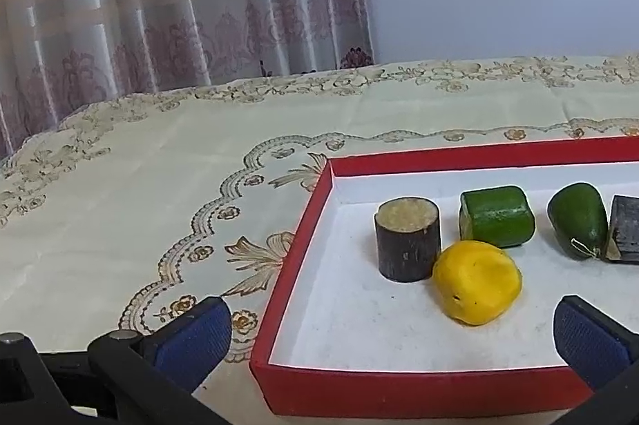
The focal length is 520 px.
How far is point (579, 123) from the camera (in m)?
0.446
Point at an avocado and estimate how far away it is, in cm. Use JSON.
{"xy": [575, 227], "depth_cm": 27.1}
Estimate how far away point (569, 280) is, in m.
0.263
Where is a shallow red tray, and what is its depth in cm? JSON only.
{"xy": [399, 392], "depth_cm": 18.5}
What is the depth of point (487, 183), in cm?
34.8
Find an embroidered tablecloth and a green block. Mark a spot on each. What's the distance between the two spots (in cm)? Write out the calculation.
Embroidered tablecloth: pixel (54, 216), depth: about 39.2 cm
Green block: pixel (496, 214), depth: about 27.7 cm
Difference across the image: about 36.2 cm
Depth difference = 39.2 - 27.7 = 11.5 cm
Total distance = sqrt(difference across the image^2 + depth difference^2) = sqrt(36.2^2 + 11.5^2) = 38.0 cm
